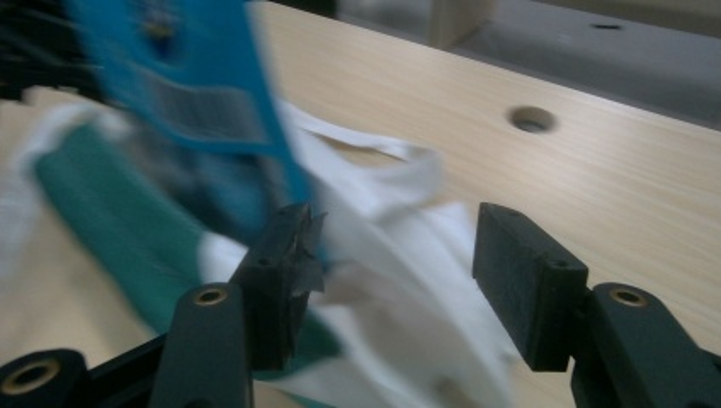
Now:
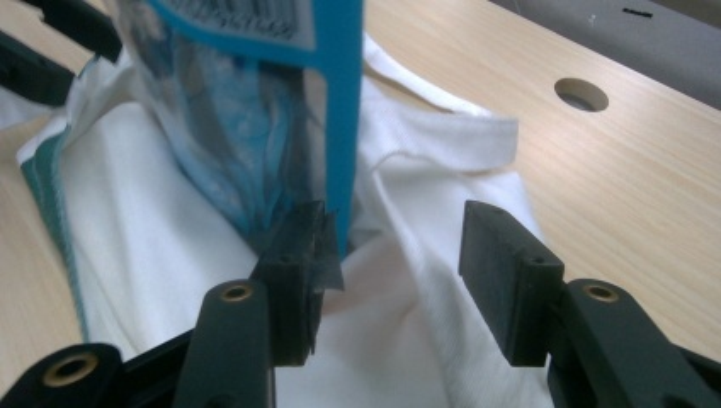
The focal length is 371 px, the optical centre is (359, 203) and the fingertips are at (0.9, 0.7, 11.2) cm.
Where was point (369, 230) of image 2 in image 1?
[343, 260]
